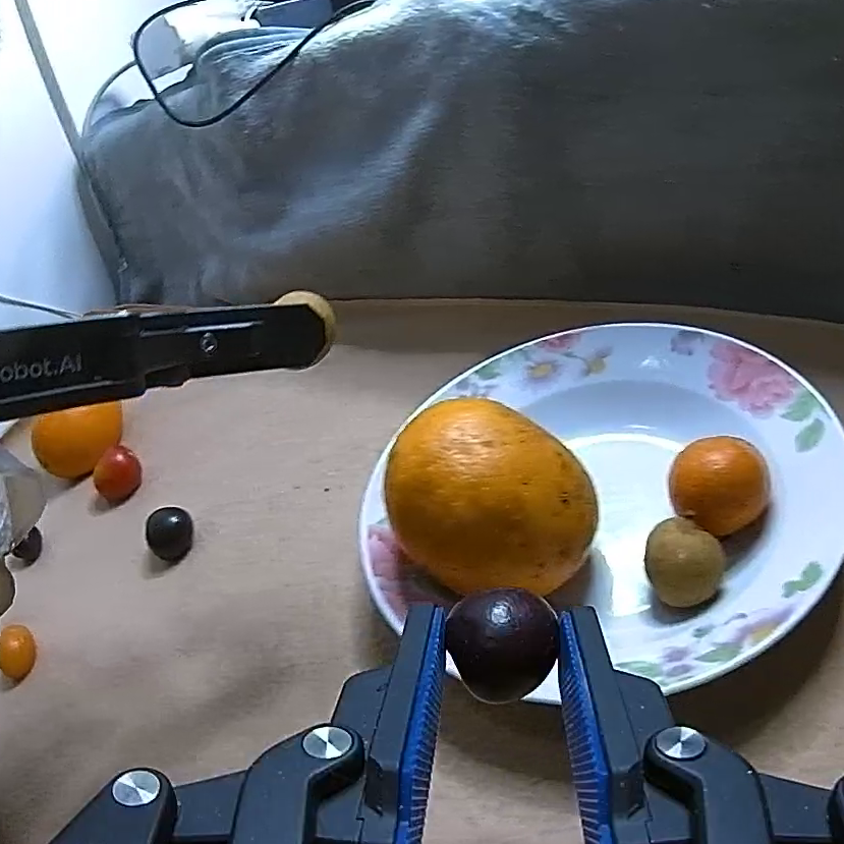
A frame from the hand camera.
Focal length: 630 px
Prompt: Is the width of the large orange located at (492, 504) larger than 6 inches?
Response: No.

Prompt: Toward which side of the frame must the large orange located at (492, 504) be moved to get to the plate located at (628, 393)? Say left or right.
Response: Right.

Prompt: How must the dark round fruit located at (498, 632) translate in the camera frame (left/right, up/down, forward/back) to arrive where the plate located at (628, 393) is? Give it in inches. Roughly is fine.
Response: Right 2 inches, up 2 inches, forward 6 inches.

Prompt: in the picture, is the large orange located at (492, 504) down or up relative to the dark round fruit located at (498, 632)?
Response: Up.

